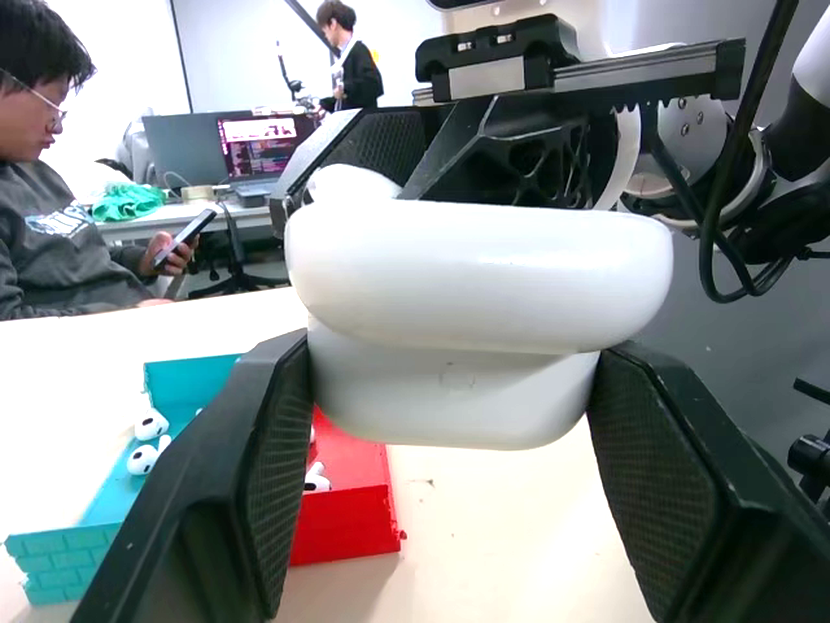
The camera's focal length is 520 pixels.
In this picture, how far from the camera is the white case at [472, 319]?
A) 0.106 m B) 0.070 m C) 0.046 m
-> B
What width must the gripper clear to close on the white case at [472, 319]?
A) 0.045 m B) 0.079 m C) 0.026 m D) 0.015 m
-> A
